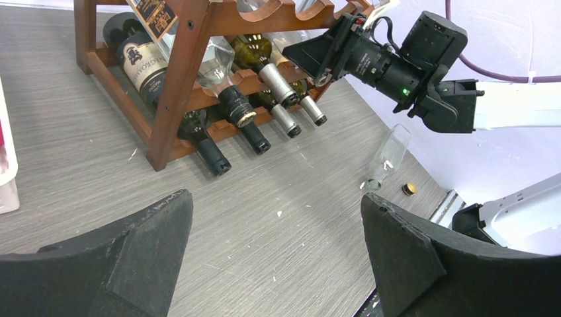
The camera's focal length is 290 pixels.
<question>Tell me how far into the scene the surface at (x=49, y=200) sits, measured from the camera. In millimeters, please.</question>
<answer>Depth: 329 millimeters.</answer>
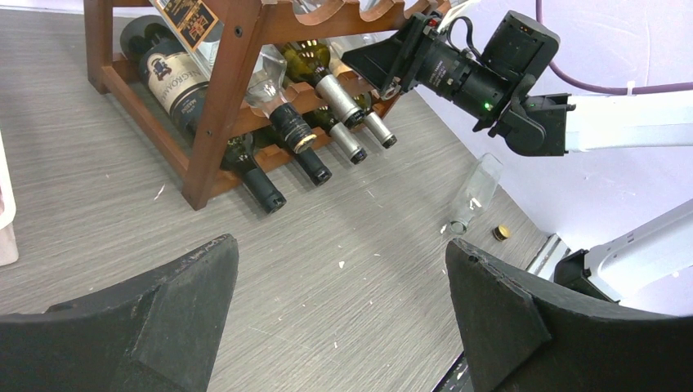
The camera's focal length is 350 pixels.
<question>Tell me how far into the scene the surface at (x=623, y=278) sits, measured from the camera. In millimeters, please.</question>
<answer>Depth: 456 millimeters.</answer>
